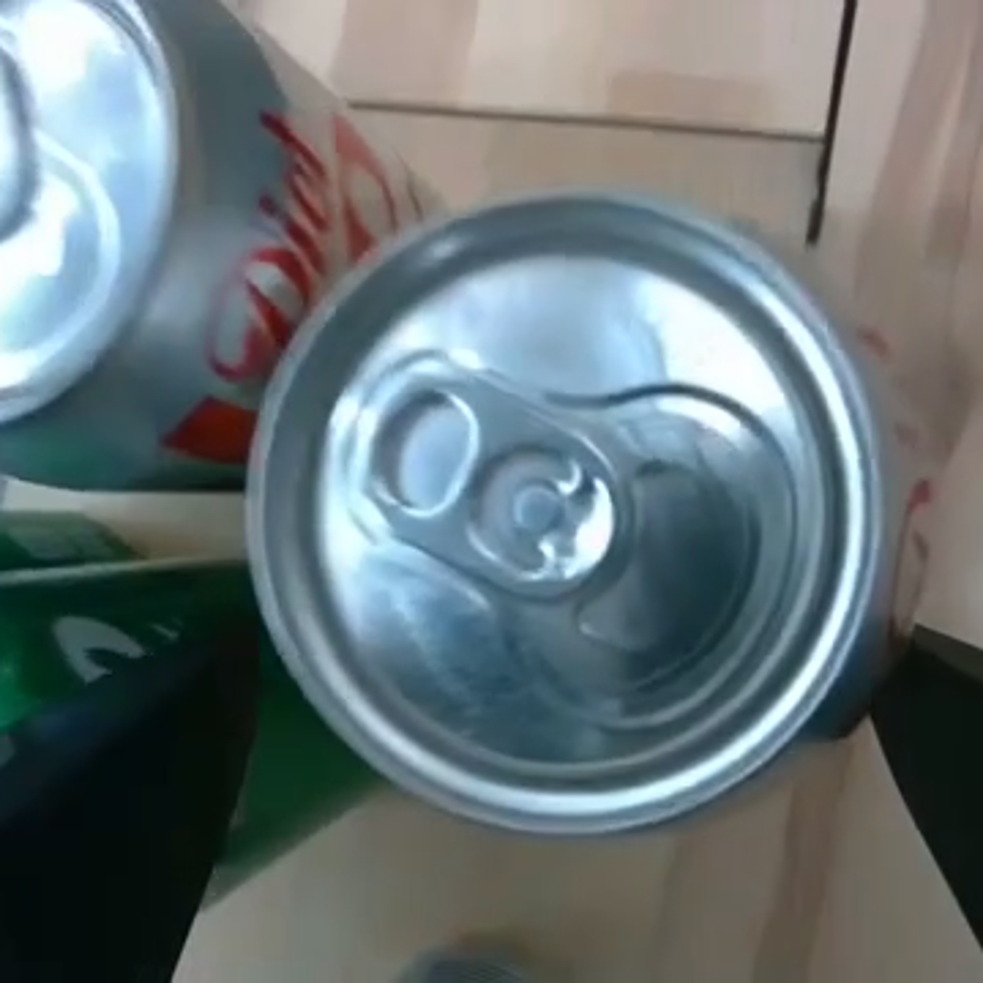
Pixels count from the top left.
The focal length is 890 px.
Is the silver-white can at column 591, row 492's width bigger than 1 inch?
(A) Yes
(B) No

(A) Yes

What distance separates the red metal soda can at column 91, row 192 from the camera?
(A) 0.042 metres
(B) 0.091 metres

(B) 0.091 metres

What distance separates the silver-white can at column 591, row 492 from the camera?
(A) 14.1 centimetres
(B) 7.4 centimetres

(B) 7.4 centimetres

